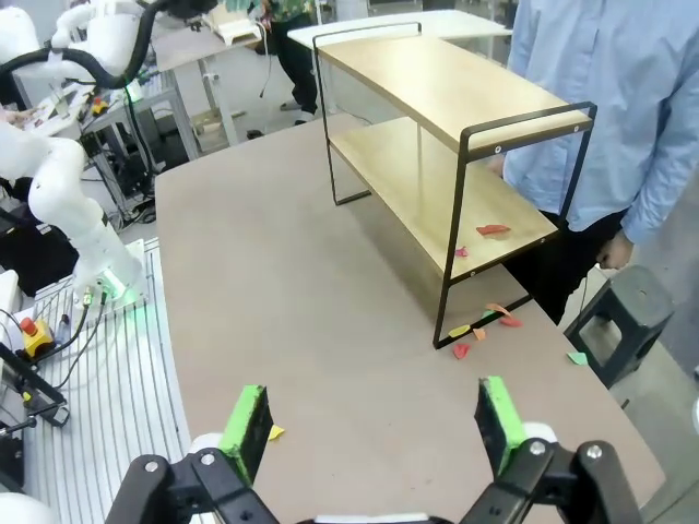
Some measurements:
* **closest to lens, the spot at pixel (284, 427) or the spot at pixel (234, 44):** the spot at pixel (284, 427)
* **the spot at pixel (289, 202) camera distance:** 85.9 cm
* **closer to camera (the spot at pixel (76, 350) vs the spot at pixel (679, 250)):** the spot at pixel (76, 350)
